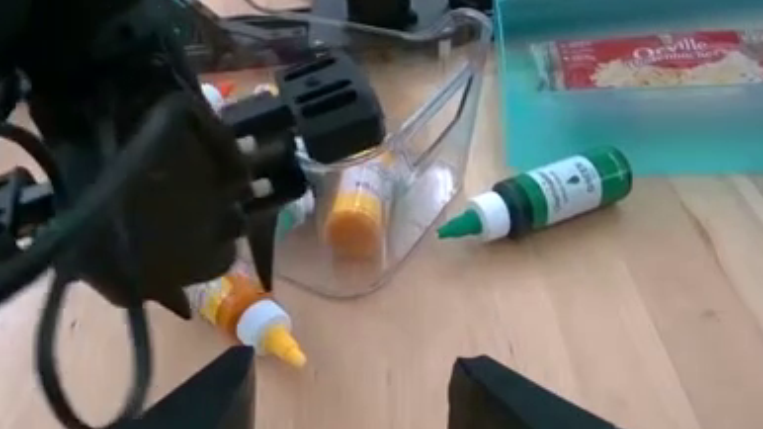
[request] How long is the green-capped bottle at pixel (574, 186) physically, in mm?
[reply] The span of the green-capped bottle at pixel (574, 186) along its longest direction is 119 mm.
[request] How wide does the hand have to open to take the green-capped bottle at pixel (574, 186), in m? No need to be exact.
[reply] Measured across, the green-capped bottle at pixel (574, 186) comes to 0.03 m.
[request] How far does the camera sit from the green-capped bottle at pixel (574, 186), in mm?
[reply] The z-distance from the camera to the green-capped bottle at pixel (574, 186) is 373 mm.
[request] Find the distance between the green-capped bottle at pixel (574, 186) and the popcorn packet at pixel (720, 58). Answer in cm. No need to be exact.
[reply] The Euclidean distance from the green-capped bottle at pixel (574, 186) to the popcorn packet at pixel (720, 58) measures 21 cm.
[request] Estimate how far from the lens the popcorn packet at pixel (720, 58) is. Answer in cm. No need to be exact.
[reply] In camera coordinates, the popcorn packet at pixel (720, 58) has a depth of 47 cm.
